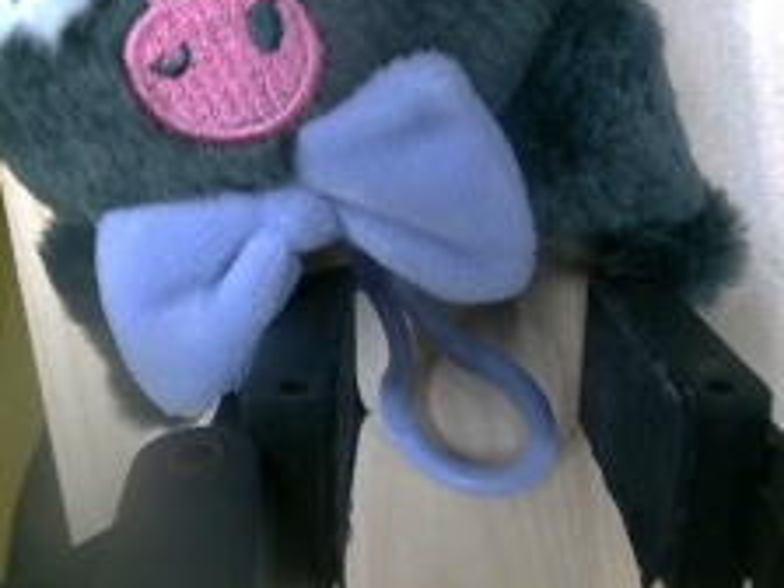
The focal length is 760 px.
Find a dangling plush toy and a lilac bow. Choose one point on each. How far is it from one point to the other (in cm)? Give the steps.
Dangling plush toy: at (295, 61), depth: about 7.7 cm
Lilac bow: at (407, 187), depth: about 8.4 cm
Gap across the image: about 1.6 cm
Depth gap = 8.4 - 7.7 = 0.7 cm
Straight-line distance = sqrt(gap across the image^2 + depth gap^2) = sqrt(1.6^2 + 0.7^2) = 1.7 cm
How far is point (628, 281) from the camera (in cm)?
9.4
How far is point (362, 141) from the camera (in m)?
0.082
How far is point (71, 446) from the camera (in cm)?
14.5
